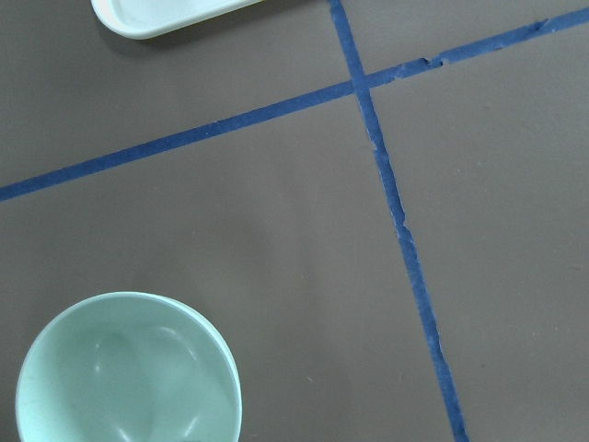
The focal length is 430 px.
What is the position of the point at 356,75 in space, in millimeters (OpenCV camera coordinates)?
(43, -103, 302)

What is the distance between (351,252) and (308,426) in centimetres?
12.7

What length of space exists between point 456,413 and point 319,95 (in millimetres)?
244

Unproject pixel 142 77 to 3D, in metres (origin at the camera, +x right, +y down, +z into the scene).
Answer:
(-0.112, -0.103, 0.310)

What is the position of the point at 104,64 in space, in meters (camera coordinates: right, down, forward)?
(-0.140, -0.113, 0.312)

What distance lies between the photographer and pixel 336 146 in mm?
303

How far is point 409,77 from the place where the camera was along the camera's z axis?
0.300 meters

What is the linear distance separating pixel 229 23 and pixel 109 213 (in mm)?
163

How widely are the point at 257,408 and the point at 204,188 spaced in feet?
0.532

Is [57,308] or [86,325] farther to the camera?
[57,308]

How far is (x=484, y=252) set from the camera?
297mm

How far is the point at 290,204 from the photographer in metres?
0.304

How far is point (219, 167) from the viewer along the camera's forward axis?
307 millimetres

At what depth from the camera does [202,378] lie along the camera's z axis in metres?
0.300

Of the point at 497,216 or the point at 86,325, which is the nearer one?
the point at 86,325

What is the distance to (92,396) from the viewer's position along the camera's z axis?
0.971ft

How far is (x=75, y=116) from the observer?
1.025 feet

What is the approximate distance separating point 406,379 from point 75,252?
0.839 feet

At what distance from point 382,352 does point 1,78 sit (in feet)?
1.129

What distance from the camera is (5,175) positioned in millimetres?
315
